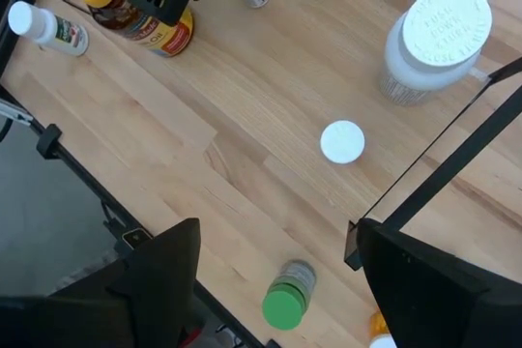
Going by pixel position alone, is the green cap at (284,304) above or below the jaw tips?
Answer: The green cap at (284,304) appears below the jaw tips in the image.
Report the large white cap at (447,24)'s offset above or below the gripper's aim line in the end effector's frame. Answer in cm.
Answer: 7.8 cm up in the tool frame.
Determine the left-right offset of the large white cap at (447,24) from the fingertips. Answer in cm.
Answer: Roughly 11.4 cm to the right for the large white cap at (447,24).
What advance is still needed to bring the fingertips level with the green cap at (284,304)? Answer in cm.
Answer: Estimated 16.8 cm.
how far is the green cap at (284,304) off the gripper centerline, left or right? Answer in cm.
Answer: 2.2 cm to the right, roughly.
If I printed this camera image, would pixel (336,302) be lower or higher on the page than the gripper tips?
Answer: In the camera image, pixel (336,302) appears lower than the gripper tips.
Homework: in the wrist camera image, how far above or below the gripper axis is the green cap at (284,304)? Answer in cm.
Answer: Moving 18.9 cm down aligns it.
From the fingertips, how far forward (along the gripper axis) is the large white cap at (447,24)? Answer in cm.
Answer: 12.6 cm or so.
